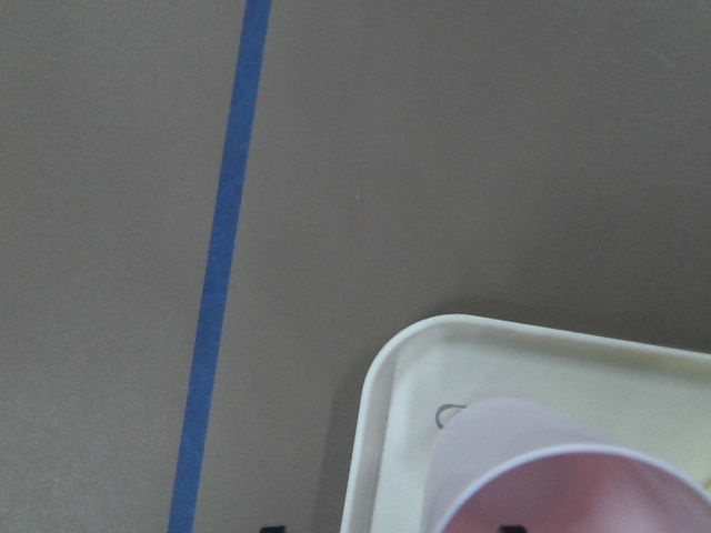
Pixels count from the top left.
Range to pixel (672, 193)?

Depth: 19.5 centimetres.

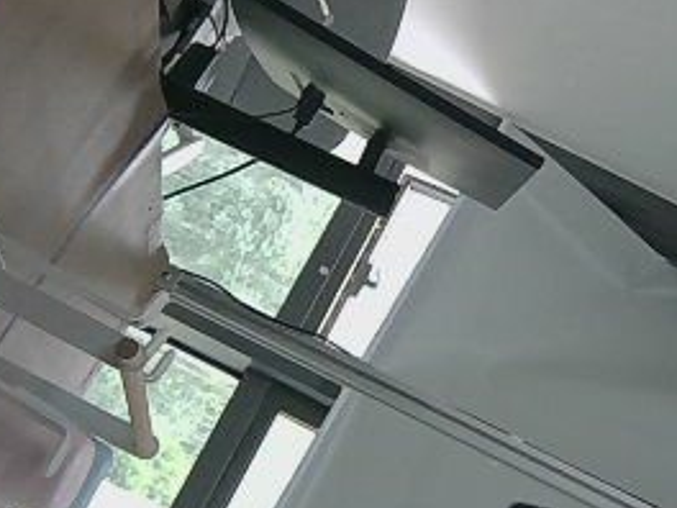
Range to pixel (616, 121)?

Depth: 290.6 centimetres.

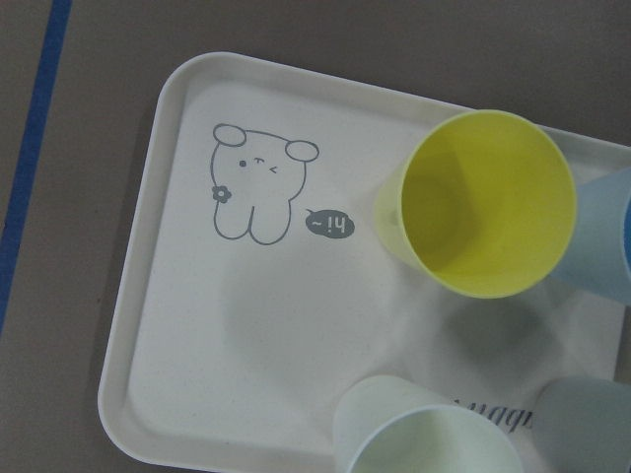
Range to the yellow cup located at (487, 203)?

Depth: 24.4 centimetres.

